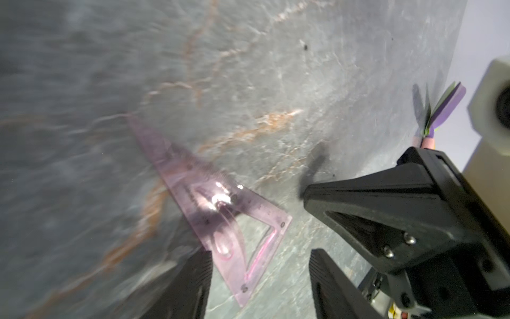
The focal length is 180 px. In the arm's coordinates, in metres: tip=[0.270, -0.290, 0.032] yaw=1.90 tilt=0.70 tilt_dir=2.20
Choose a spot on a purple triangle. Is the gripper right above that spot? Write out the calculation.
Purple triangle: pixel (198, 188)
Going straight down, the gripper lands at: (237, 238)
Error right in the picture ≈ -0.021 m
Error up in the picture ≈ 0.038 m
Picture right, in the arm's axes = (cos(yaw), sin(yaw)) = (cos(1.90), sin(1.90)) = (-0.323, 0.946)
Picture up, in the arm's axes = (-sin(yaw), cos(yaw)) = (-0.946, -0.323)
Move = error right × picture right + error up × picture up = -0.021 × (-0.323, 0.946) + 0.038 × (-0.946, -0.323) = (-0.029, -0.032) m
Goal = tip + move = (0.270, -0.290) + (-0.029, -0.032) = (0.241, -0.322) m
Distance to move = √((-0.029)² + (-0.032)²) = 0.043 m
Lined up (within 0.02 m)? 0.043 ≥ 0.02, so no
